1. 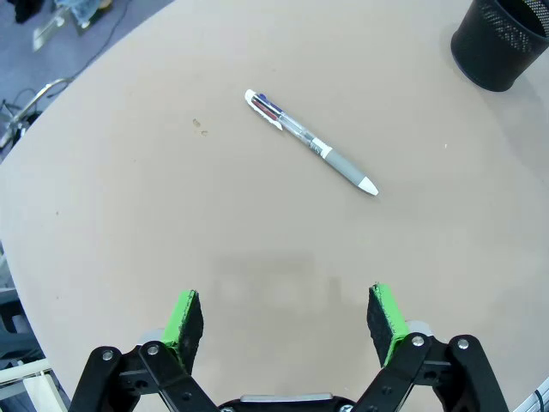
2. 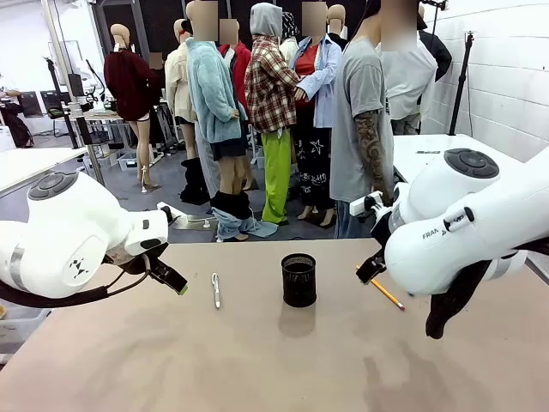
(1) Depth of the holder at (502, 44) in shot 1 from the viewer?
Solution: Depth: 172 millimetres.
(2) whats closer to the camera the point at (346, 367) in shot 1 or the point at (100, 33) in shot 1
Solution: The point at (346, 367) in shot 1 sits closer.
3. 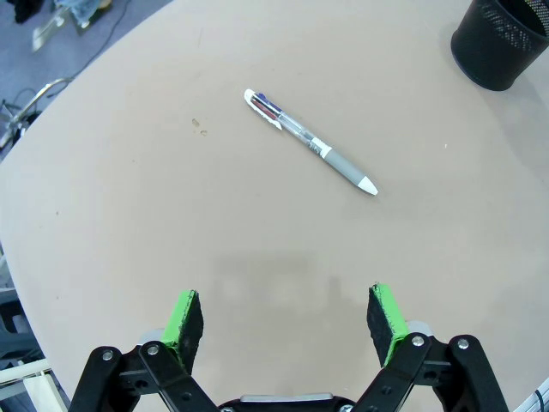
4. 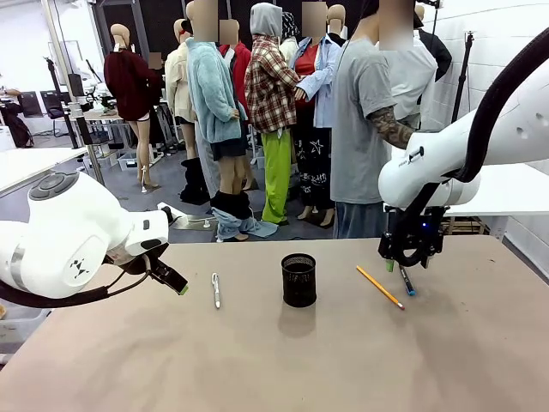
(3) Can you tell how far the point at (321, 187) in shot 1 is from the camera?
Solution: The camera is 248 millimetres from the point at (321, 187) in shot 1.
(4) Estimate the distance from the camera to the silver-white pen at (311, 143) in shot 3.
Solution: I'd estimate 245 millimetres.
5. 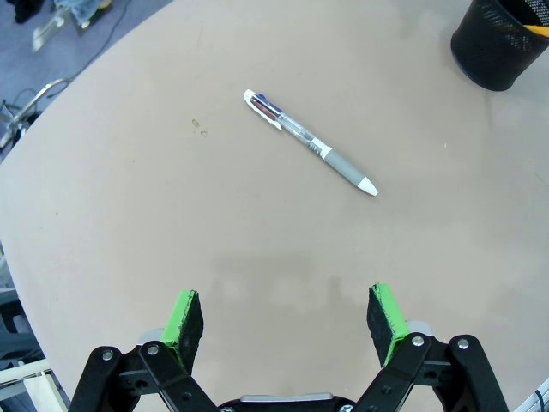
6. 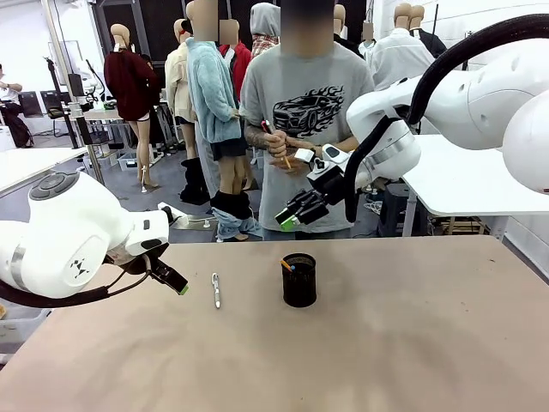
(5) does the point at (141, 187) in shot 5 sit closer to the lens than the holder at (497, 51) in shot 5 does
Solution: No.
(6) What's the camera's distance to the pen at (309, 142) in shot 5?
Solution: Approximately 245 millimetres.
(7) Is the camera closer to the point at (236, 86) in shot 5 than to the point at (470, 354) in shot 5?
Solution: No.
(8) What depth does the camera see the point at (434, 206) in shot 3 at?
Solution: Maybe 232 millimetres.
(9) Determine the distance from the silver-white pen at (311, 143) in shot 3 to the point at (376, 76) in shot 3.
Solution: Close to 91 millimetres.
